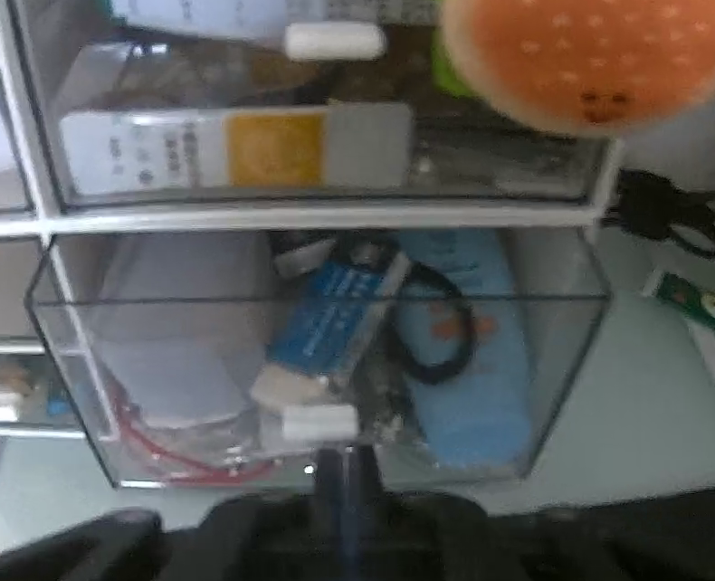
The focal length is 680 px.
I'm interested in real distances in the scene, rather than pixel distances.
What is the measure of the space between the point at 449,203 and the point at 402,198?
0.012 meters

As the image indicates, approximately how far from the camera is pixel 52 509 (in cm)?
20.0

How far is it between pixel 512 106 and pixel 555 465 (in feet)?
0.473

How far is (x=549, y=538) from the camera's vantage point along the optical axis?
8.6 cm

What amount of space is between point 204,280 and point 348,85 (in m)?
0.068

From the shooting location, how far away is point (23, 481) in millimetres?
206

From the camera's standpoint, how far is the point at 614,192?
30.1 cm

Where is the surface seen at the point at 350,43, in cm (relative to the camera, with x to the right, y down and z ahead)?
(-0.1, -5.0, 12.8)

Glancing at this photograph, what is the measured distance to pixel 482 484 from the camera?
215 mm

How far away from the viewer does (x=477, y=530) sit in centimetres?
8.6

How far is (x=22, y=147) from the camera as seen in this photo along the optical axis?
144 mm

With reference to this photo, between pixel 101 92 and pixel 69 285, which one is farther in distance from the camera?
pixel 69 285

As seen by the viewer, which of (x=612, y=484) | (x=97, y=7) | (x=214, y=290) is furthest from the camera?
(x=612, y=484)

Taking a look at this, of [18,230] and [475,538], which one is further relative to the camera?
[18,230]

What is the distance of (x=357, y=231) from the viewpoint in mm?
183

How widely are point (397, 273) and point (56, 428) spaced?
0.438 feet

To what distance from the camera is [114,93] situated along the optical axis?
143 millimetres

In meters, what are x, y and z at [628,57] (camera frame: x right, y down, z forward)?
(0.049, -0.043, 0.110)

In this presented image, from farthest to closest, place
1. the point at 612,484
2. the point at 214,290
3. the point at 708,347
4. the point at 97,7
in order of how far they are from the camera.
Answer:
the point at 708,347
the point at 612,484
the point at 214,290
the point at 97,7

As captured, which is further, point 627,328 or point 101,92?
point 627,328

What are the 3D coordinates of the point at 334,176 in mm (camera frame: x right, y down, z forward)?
(-6, -28, 161)

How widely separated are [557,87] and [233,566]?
0.317 feet

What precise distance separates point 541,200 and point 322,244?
6.0 cm
